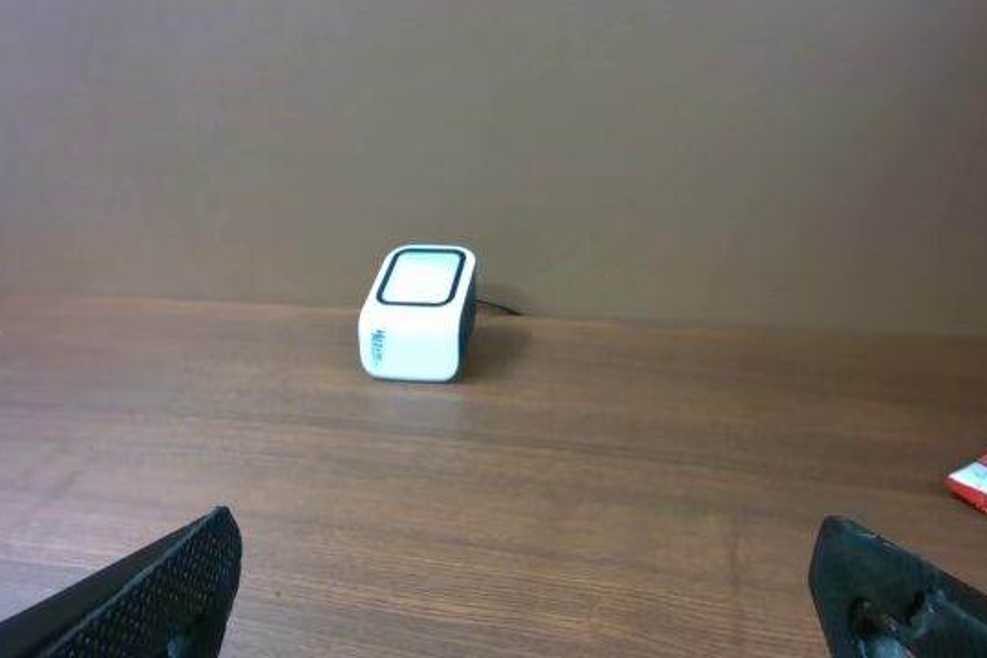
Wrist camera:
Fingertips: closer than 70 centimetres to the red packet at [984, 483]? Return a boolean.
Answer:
True
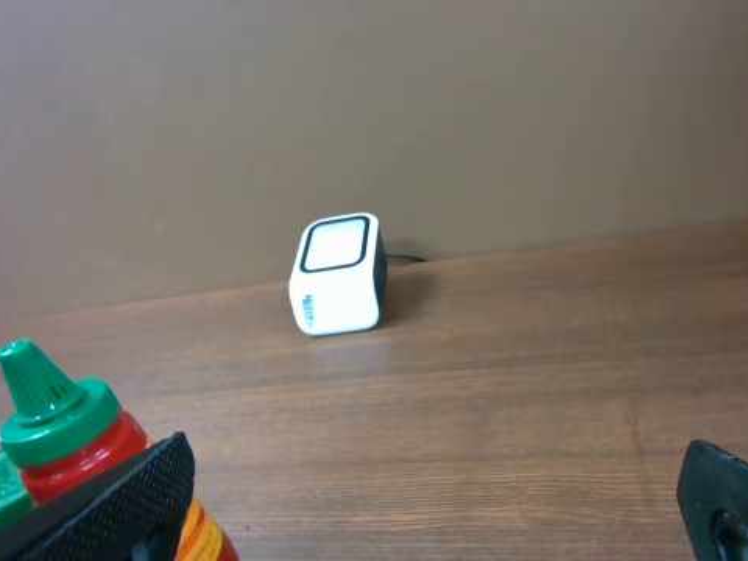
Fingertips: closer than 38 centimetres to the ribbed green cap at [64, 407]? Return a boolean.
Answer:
True
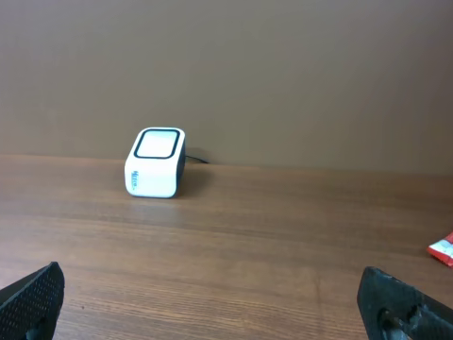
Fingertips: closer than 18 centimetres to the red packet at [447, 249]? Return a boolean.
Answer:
False
